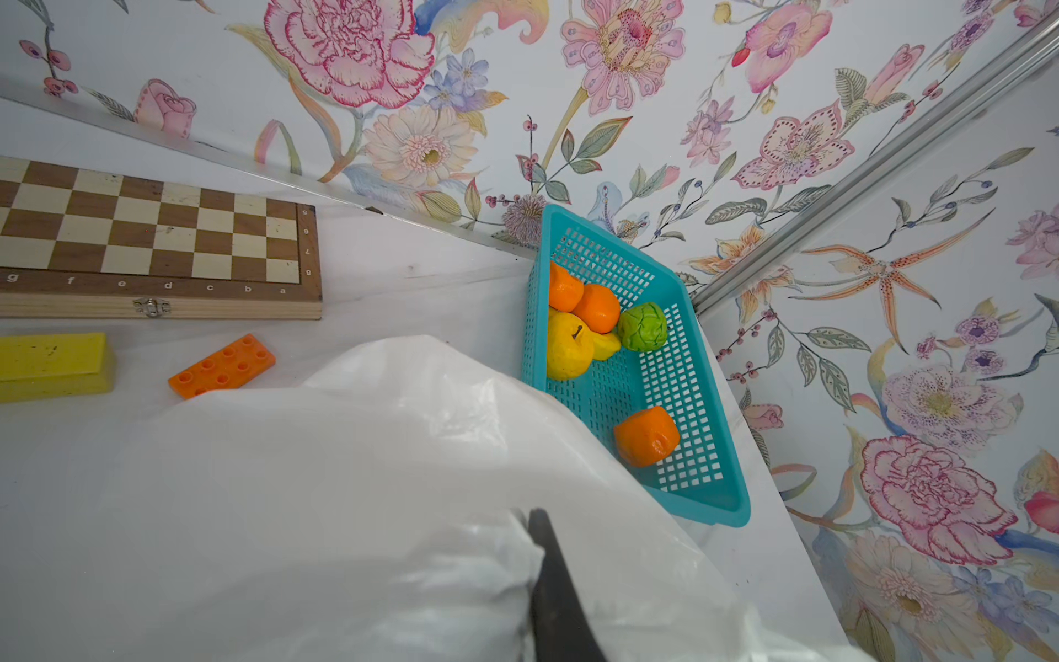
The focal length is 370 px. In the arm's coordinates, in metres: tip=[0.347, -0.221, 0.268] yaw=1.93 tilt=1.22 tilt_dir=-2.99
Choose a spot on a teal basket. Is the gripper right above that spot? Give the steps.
Teal basket: at (716, 458)
Where the gripper would land: (347, 616)
Error right in the image ≈ 0.340 m
Error up in the image ≈ 0.134 m
Image right, in the arm's axes = (cos(yaw), sin(yaw)) = (cos(1.93), sin(1.93)) = (-0.352, 0.936)
Image up, in the arm's axes = (-sin(yaw), cos(yaw)) = (-0.936, -0.352)
Move = error right · image right + error up · image up = 0.340 · (-0.352, 0.936) + 0.134 · (-0.936, -0.352) = (-0.245, 0.271) m
Goal = tip + move = (0.347, -0.221) + (-0.245, 0.271) = (0.102, 0.050) m
Distance to move = √((-0.245)² + 0.271²) = 0.365 m
Lined up (within 0.02 m)? 0.365 ≥ 0.02, so no
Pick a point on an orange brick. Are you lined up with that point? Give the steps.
Orange brick: at (222, 367)
Where the gripper would land: (347, 616)
Error right in the image ≈ -0.139 m
Error up in the image ≈ 0.147 m
Image right, in the arm's axes = (cos(yaw), sin(yaw)) = (cos(1.93), sin(1.93)) = (-0.352, 0.936)
Image up, in the arm's axes = (-sin(yaw), cos(yaw)) = (-0.936, -0.352)
Move = error right · image right + error up · image up = -0.139 · (-0.352, 0.936) + 0.147 · (-0.936, -0.352) = (-0.089, -0.182) m
Goal = tip + move = (0.347, -0.221) + (-0.089, -0.182) = (0.258, -0.403) m
Distance to move = √((-0.089)² + (-0.182)²) = 0.203 m
Lined up (within 0.02 m)? 0.203 ≥ 0.02, so no
